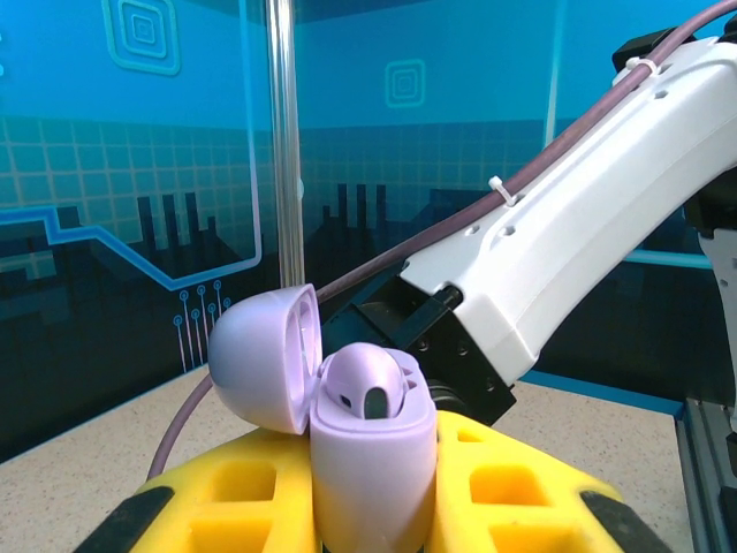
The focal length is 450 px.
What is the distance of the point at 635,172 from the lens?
0.19 meters

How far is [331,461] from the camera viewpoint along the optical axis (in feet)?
0.21

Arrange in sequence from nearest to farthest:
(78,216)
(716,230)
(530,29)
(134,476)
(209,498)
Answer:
1. (209,498)
2. (716,230)
3. (134,476)
4. (78,216)
5. (530,29)

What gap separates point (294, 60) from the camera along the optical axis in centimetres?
86.3

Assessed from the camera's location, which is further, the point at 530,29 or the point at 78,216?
the point at 530,29

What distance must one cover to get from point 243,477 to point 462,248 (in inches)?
5.71

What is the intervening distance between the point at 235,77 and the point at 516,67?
0.48m

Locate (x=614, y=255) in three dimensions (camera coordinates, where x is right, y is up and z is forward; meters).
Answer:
(0.108, 0.009, 0.196)

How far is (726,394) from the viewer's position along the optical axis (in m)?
0.64

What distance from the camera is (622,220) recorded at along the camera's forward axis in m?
0.19

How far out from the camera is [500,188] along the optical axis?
20.5cm

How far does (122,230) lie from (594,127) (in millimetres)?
650

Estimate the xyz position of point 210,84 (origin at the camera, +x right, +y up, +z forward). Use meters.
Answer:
(-0.269, 0.325, 0.757)

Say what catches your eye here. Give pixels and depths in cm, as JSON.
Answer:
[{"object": "upright lavender charging case", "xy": [374, 472], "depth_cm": 6.4}, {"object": "lid", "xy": [259, 357], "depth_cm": 6.7}]

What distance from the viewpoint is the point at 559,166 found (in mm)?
197

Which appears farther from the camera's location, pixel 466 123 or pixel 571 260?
pixel 466 123

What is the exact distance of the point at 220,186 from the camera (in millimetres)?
803

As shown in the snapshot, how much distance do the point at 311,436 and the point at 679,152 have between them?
0.20m
